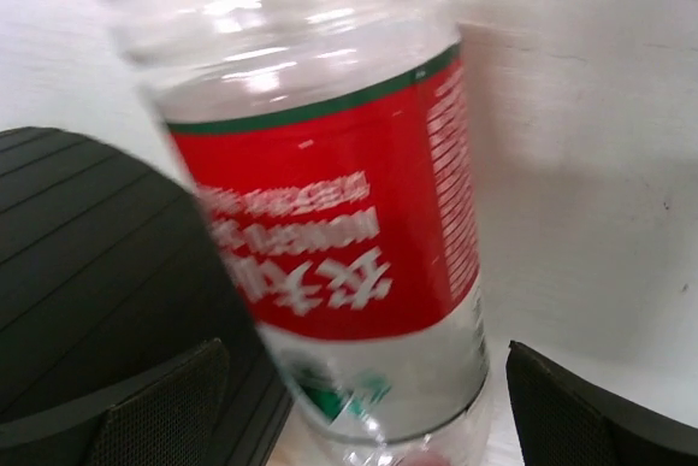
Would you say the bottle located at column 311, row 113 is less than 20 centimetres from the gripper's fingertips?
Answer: yes
